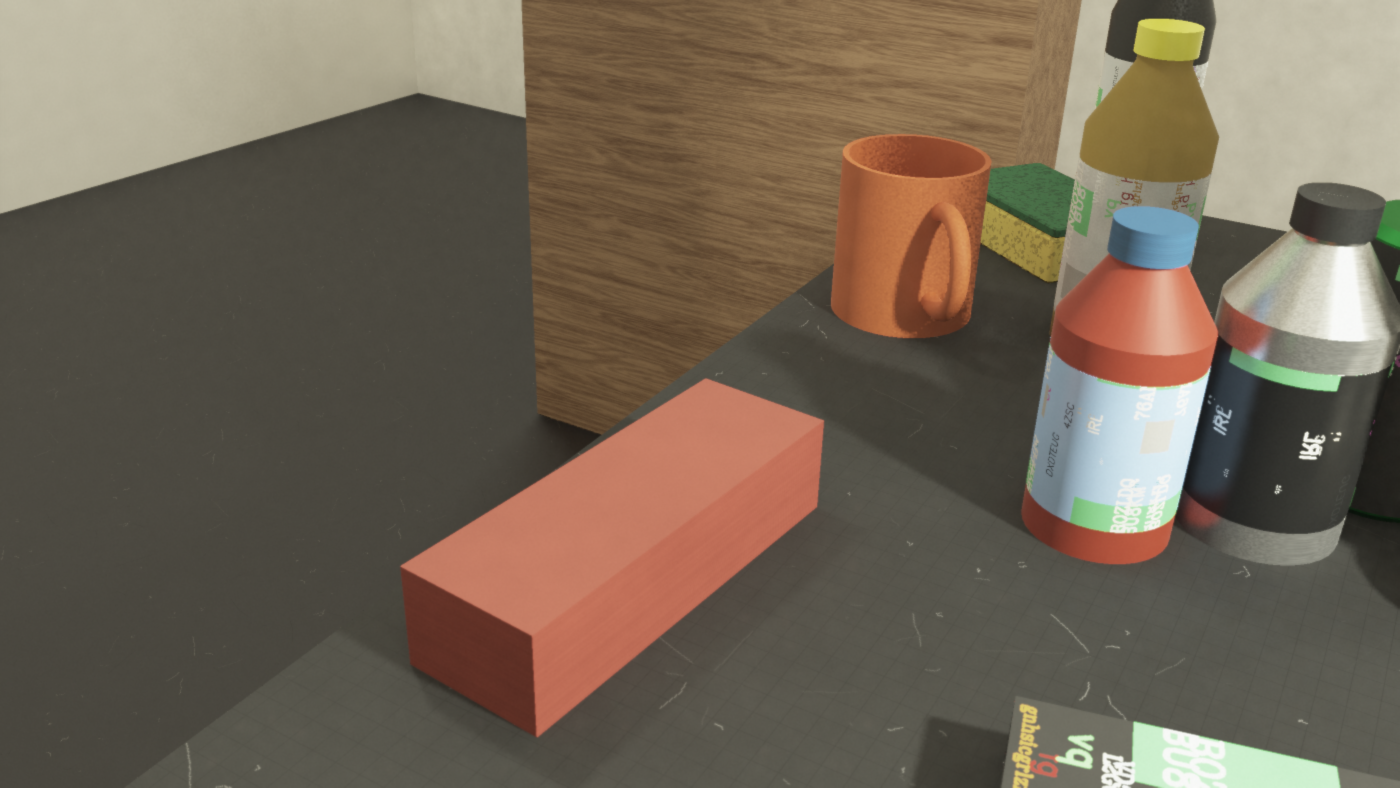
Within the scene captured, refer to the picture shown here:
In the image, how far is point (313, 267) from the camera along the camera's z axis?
275.5cm

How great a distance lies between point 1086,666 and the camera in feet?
1.491

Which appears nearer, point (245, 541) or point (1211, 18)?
point (1211, 18)

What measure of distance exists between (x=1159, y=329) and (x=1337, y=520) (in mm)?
120

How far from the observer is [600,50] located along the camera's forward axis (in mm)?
1849

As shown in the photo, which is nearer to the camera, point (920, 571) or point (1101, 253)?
point (920, 571)

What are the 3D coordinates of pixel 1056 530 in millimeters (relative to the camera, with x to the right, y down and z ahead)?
(142, 54, 514)

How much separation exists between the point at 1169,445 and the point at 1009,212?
317mm

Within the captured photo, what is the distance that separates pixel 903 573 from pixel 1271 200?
2515mm

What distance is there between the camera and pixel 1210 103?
2698mm

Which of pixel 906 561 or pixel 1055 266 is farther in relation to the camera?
pixel 1055 266

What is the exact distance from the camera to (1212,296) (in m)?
0.748

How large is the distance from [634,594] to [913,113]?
1310 millimetres

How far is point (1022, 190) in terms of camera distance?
798 mm

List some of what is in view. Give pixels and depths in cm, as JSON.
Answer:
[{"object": "block", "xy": [608, 551], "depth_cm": 43.7}]

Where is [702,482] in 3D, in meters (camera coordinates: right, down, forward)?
(0.001, 0.033, 0.478)

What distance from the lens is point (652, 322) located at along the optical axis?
2.000 meters

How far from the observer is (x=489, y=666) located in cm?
41.8
